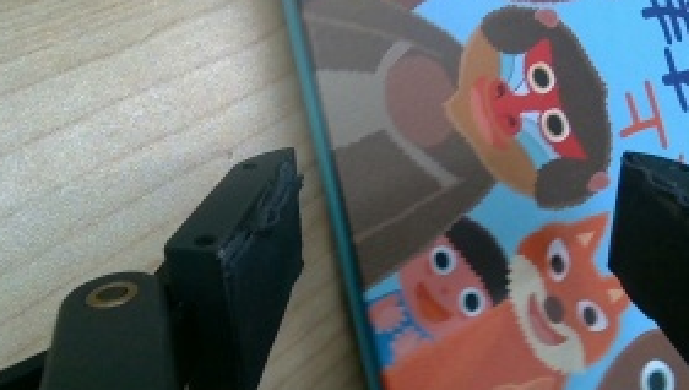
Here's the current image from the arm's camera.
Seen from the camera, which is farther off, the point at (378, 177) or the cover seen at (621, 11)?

The cover seen at (621, 11)

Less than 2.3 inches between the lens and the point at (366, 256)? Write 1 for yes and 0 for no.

0

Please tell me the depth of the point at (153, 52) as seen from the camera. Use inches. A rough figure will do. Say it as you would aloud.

Four inches

